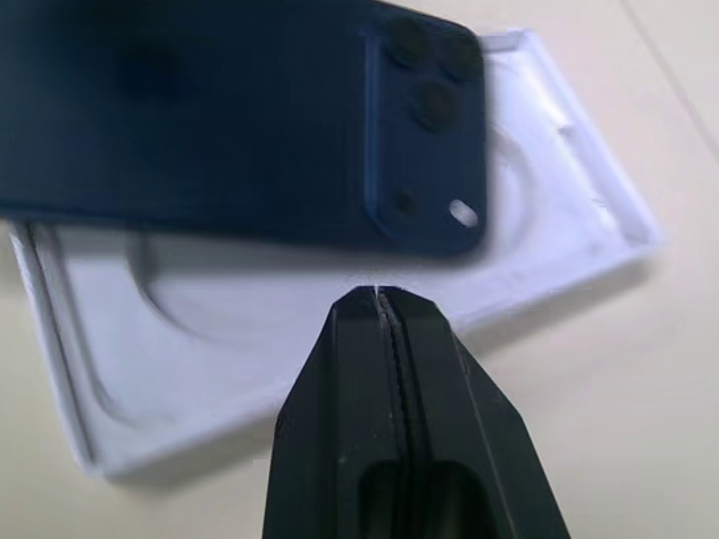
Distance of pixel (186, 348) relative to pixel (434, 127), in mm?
Approx. 95 millimeters.
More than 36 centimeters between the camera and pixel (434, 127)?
Nope.
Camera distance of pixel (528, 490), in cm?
Approx. 5.9 centimeters.
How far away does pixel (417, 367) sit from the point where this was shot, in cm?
Approx. 6.9 centimeters.
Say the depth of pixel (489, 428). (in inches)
Approx. 2.5 inches.
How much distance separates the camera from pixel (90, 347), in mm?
Approx. 117 millimeters.
